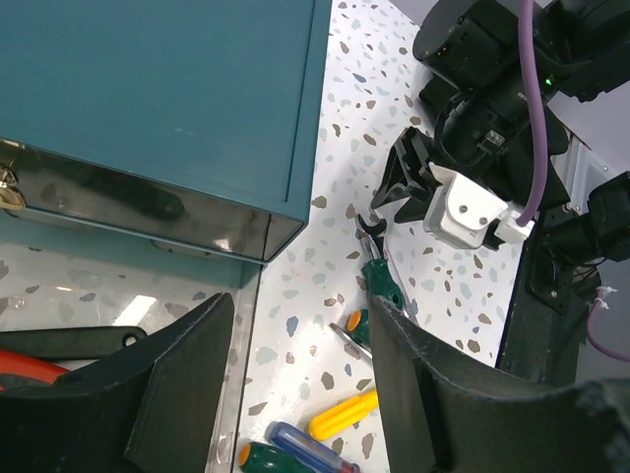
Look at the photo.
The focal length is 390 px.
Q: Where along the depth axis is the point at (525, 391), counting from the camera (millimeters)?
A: 62
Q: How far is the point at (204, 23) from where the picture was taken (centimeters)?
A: 24.4
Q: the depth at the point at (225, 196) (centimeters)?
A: 20.2
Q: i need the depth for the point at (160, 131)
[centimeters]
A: 20.4
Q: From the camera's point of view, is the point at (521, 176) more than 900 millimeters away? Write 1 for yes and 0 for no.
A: 0
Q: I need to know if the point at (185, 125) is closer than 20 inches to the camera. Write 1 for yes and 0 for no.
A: 1
